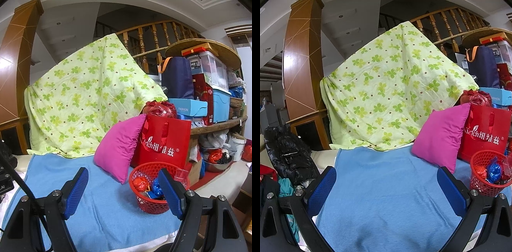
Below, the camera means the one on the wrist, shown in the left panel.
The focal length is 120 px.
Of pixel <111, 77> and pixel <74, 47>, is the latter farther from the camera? yes
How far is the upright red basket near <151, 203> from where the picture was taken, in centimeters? ~33.4 cm
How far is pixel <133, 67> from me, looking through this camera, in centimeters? ~108.0 cm
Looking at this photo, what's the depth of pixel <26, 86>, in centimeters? ~100.2 cm
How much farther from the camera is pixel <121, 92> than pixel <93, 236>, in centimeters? ~70.6 cm
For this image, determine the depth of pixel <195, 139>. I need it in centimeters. ~79.0 cm
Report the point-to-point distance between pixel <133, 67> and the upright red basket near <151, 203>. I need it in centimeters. ~112.6 cm
